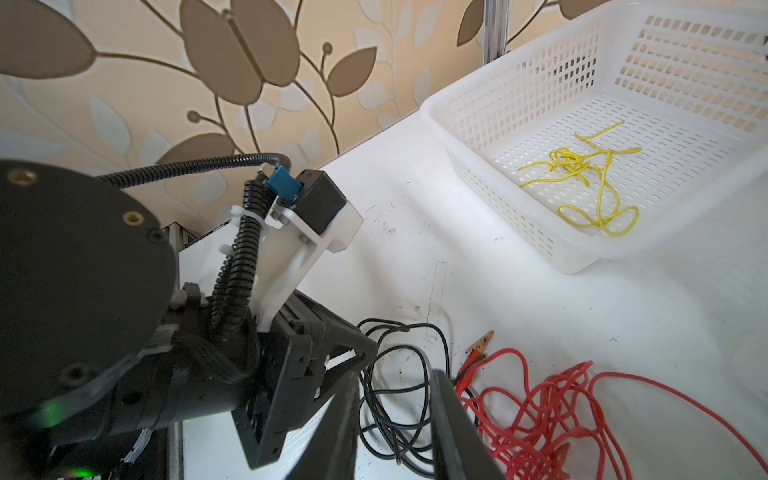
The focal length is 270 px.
Right now, the blue connector is 11 centimetres from the gripper tips.
